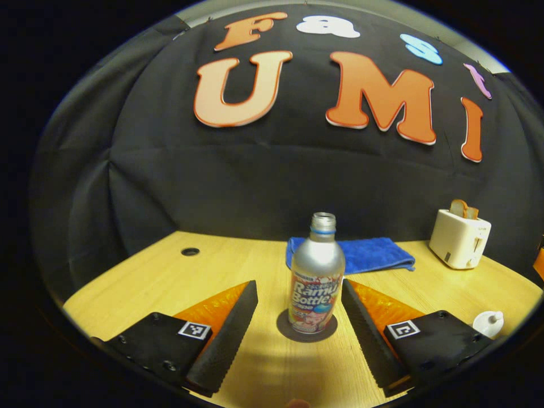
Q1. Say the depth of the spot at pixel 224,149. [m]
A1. 0.443 m.

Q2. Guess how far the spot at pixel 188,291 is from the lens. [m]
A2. 0.275 m.

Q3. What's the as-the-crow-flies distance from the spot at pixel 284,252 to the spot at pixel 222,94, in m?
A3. 0.513 m.

